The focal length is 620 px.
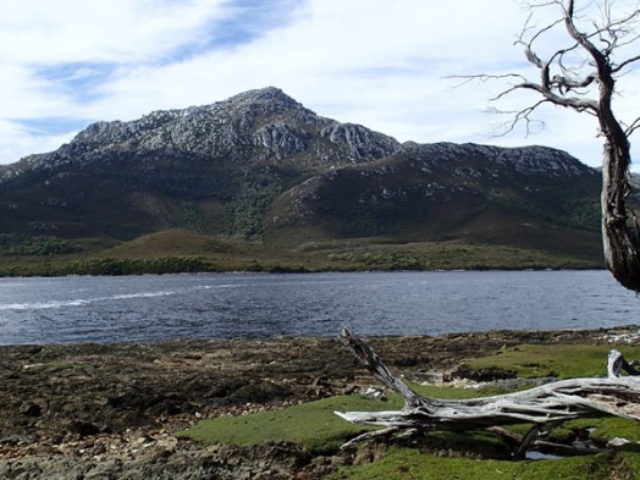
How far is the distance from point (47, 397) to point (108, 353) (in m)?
23.3

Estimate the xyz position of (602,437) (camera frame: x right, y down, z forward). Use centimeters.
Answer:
(736, 516, 1626)

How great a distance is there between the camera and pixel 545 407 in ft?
49.8

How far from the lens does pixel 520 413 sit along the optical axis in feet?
50.7

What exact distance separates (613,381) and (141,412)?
710 inches

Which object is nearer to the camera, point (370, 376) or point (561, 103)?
point (561, 103)

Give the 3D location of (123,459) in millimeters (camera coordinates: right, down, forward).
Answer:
(-5650, 6335, 17702)

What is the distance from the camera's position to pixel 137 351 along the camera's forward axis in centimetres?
5055

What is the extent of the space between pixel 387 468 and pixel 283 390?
1476 cm

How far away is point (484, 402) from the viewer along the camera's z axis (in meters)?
16.4

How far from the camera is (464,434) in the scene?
16.8 meters

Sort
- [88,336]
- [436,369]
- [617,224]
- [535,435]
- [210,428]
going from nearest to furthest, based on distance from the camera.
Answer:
1. [617,224]
2. [535,435]
3. [210,428]
4. [436,369]
5. [88,336]

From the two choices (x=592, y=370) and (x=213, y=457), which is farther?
(x=592, y=370)

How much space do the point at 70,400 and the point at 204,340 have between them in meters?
34.7

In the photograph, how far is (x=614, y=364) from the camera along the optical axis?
649 inches

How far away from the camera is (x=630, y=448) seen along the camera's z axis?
14.1 metres

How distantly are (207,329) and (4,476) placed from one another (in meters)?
56.3

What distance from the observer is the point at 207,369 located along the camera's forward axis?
3921cm

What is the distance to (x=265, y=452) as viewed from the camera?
17.3 m

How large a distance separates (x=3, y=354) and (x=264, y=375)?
24.4 meters

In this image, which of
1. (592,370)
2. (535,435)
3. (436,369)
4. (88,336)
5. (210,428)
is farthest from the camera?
(88,336)

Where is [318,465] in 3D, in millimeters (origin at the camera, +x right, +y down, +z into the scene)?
(-53, 5985, 16376)

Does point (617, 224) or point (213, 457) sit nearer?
point (617, 224)
